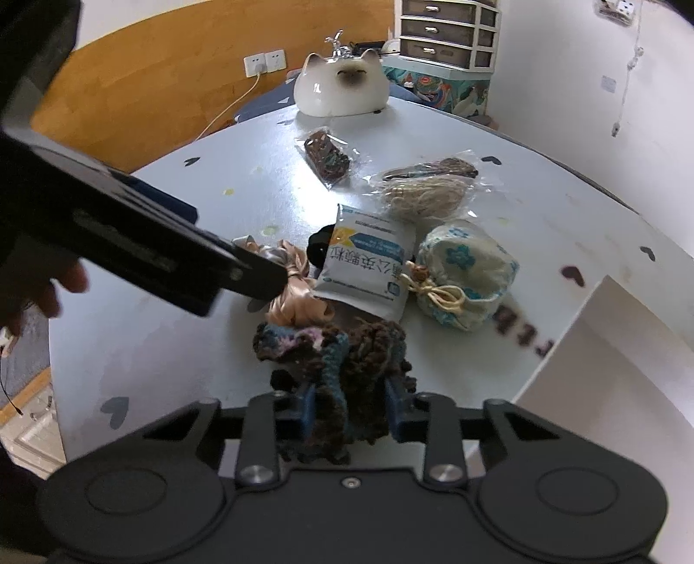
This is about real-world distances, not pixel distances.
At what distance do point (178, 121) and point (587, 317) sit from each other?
1229 mm

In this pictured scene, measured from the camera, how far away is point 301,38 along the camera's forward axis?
0.954m

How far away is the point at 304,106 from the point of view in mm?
514

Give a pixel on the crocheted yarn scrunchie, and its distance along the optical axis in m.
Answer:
[334,356], 0.123 m

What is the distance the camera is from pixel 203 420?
7.5cm

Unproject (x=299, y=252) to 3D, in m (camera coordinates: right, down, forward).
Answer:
(-0.045, -0.040, 0.262)

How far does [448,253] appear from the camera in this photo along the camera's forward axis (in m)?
0.218

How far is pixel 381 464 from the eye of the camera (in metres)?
0.172

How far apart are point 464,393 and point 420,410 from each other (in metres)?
0.121

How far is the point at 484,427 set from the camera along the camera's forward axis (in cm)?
8.2

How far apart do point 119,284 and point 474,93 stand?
130.9 centimetres

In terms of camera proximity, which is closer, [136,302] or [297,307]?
[297,307]

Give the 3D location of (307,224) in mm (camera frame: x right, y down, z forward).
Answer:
(-46, -78, 314)

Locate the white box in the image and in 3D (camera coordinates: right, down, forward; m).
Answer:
(607, 369), at (0.202, 0.054, 0.195)

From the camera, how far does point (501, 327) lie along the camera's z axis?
0.231 m

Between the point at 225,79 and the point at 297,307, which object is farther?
the point at 225,79

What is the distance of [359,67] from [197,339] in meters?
0.515

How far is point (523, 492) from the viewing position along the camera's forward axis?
0.151ft

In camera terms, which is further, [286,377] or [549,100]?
[549,100]
